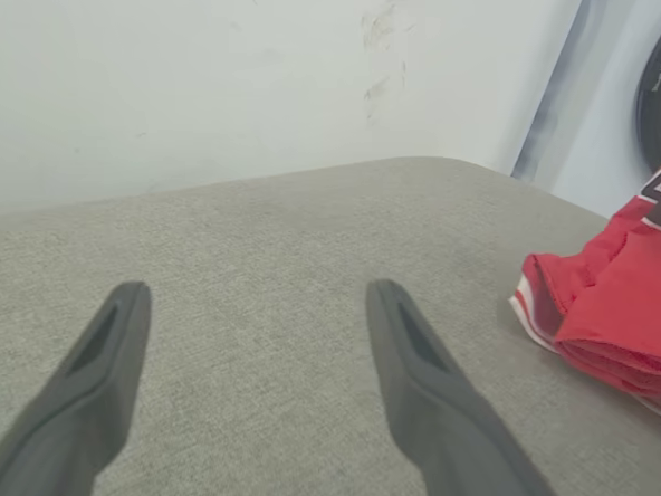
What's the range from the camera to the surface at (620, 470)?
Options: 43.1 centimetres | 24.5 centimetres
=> 24.5 centimetres
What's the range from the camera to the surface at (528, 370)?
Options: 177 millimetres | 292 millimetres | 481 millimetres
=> 292 millimetres
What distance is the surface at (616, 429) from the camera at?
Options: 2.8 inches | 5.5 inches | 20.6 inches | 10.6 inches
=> 10.6 inches
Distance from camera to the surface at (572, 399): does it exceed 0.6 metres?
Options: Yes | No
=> No
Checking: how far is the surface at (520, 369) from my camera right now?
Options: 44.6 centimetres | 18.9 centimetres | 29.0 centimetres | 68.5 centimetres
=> 29.0 centimetres
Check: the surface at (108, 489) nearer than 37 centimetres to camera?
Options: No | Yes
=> Yes
